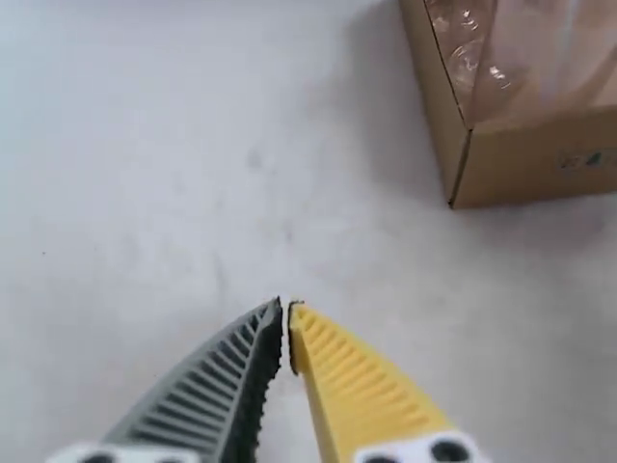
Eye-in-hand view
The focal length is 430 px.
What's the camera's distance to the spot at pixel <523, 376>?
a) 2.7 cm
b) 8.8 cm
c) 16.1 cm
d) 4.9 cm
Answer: c
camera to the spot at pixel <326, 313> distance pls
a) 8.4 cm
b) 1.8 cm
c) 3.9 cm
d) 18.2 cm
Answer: d
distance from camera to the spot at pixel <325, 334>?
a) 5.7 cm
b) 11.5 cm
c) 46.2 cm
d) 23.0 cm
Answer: b
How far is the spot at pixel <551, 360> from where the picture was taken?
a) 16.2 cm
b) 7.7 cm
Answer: a
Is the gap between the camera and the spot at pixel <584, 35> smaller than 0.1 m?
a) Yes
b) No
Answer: b
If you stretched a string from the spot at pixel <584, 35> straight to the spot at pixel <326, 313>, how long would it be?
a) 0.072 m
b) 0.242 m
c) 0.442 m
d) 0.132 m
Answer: d
